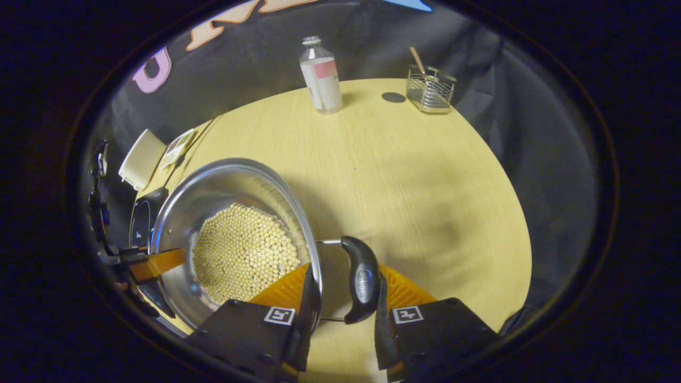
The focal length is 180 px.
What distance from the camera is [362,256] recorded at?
11.3 centimetres

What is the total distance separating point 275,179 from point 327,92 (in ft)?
0.73

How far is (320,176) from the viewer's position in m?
0.24

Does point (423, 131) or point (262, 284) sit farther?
point (423, 131)

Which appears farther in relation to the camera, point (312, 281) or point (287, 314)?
point (312, 281)

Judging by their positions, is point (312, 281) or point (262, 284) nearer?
point (312, 281)

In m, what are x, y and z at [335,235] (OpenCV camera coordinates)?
(-0.006, 0.052, 0.195)

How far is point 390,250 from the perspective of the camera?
178 mm

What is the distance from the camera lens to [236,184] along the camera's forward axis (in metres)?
0.18

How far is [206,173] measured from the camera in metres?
0.17

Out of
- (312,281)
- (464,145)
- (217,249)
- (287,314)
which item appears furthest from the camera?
(464,145)

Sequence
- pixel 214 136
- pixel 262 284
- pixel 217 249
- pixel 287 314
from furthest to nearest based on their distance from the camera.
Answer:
pixel 214 136 > pixel 217 249 > pixel 262 284 > pixel 287 314

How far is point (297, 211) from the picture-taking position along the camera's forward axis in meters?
0.13

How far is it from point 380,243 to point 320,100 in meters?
0.29

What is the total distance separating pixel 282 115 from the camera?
1.077 feet

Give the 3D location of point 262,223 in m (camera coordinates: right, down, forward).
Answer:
(-0.100, 0.040, 0.199)

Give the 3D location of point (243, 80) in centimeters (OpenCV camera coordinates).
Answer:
(-27.1, -36.6, 30.9)

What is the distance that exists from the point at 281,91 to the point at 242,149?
0.26 m

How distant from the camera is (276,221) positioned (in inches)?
7.76

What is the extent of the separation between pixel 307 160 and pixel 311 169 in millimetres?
22

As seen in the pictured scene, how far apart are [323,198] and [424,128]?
0.751 ft

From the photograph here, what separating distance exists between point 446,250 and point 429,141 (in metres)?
0.20

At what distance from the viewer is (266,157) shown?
0.888ft
